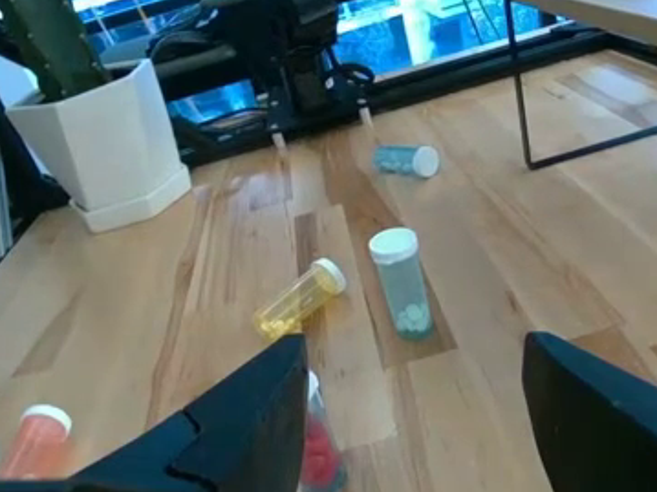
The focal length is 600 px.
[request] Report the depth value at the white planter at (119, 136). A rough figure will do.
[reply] 0.58 m.
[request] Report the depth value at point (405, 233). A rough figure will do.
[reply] 0.32 m.
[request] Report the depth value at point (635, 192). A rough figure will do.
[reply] 0.40 m.
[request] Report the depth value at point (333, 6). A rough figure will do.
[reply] 0.65 m.
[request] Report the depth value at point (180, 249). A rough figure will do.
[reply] 0.54 m.
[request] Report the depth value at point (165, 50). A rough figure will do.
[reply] 1.08 m.
